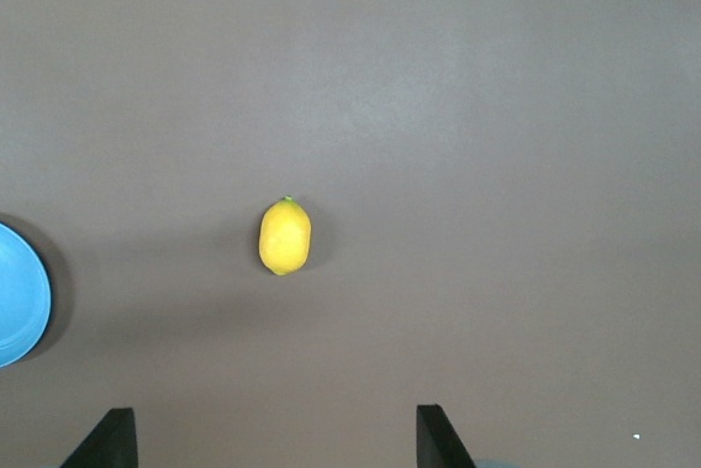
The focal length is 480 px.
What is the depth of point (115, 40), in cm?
56.9
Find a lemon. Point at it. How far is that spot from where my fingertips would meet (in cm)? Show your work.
Where the fingertips would meet: pixel (277, 413), depth ≈ 16.4 cm
Lemon: pixel (285, 231), depth ≈ 55.0 cm
Ahead = object depth − fingertip depth = 55.0 − 16.4 = 38.6 cm
Right of the fingertips ≈ -1.6 cm
Down from the fingertips ≈ -6.8 cm
Total distance = √(ahead² + right² + down²) = √(38.6² + (-1.6)² + (-6.8)²) = 39.2 cm
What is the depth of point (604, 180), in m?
0.608
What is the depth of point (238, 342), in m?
0.634
